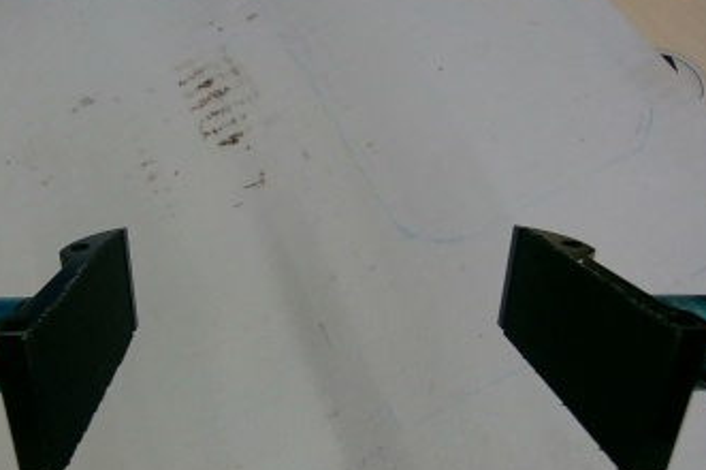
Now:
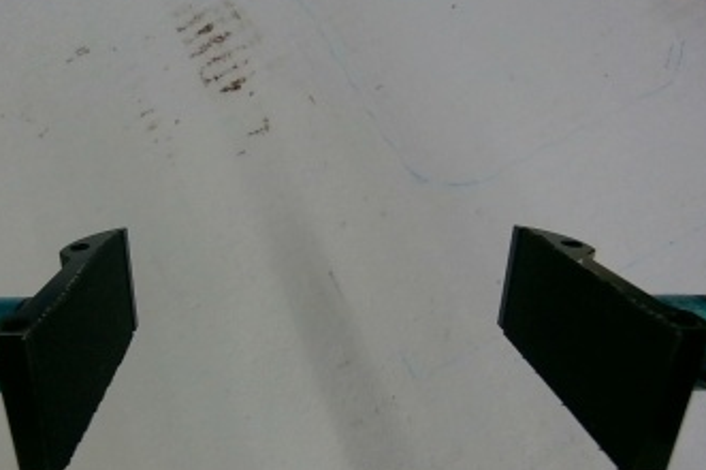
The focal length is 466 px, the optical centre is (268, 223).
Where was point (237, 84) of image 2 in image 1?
[235, 138]
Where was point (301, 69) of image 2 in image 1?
[296, 125]
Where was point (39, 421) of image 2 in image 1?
on the gripper
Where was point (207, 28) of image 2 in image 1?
[207, 83]
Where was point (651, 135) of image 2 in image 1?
[624, 197]
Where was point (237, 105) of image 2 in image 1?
[235, 159]
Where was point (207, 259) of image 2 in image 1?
[203, 308]
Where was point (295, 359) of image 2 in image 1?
[286, 409]
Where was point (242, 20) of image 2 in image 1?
[240, 76]
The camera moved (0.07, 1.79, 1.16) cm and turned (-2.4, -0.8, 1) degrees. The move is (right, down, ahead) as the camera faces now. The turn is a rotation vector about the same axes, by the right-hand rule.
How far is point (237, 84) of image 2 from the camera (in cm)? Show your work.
In image 1: (235, 138)
Lens distortion: small
With the camera's turn undone = (235, 138) rotated by (2.4, 0.8, -1) degrees = (240, 118)
Shift in y = 118 − 84 = 34 px
Pixels from centre = 118 − 223 = -105 px
Depth = (focal length × move down − pixels from centre × move ahead) / shift = (466 × 1.79 − (-105) × 1.16) / 34 = (834.14 − (-121.8)) / 34 = 955.94 / 34 = 28.1 cm
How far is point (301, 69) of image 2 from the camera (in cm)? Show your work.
In image 1: (296, 125)
Lens distortion: small
With the camera's turn undone = (296, 125) rotated by (2.4, 0.8, -1) degrees = (301, 104)
Shift in y = 104 − 69 = 35 px
Pixels from centre = 104 − 223 = -119 px
Depth = (focal length × move down − pixels from centre × move ahead) / shift = (466 × 1.79 − (-119) × 1.16) / 35 = (834.14 − (-138.04)) / 35 = 972.18 / 35 = 27.8 cm
